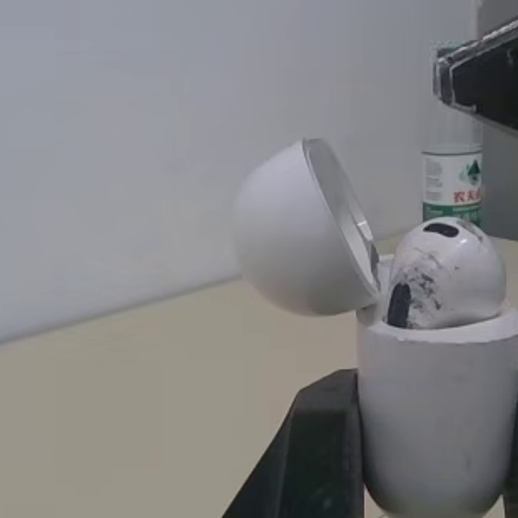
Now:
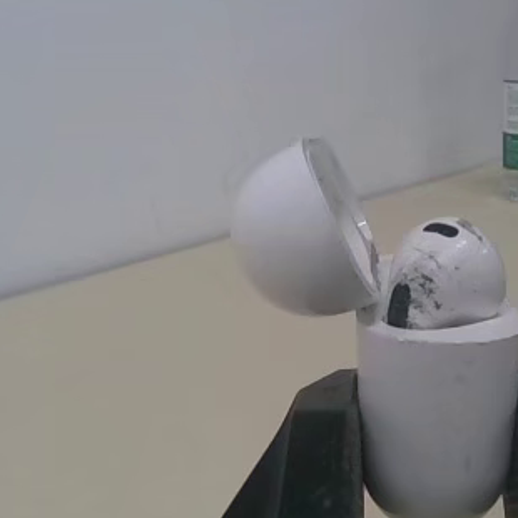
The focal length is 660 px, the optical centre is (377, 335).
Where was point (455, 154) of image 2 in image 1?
[378, 223]
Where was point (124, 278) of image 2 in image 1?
[30, 349]
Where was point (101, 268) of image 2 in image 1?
[5, 338]
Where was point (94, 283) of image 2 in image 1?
out of view
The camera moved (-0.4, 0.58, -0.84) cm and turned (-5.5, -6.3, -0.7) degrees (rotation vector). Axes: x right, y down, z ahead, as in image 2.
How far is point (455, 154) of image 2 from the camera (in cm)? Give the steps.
Same point in image 1: (378, 223)
Lens distortion: small
Corrected for the turn = (378, 223) rotated by (5.5, 6.3, 0.7) degrees = (454, 156)
Parallax in y = 156 - 154 = 2 px, too small to triangulate
Depth by eye: about 88.6 cm
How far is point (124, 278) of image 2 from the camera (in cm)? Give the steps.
Same point in image 1: (30, 349)
Lens distortion: small
Corrected for the turn = (30, 349) rotated by (5.5, 6.3, 0.7) degrees = (117, 283)
Parallax in x = 117 - 124 = -7 px, too small to triangulate
Depth by eye: about 59.7 cm
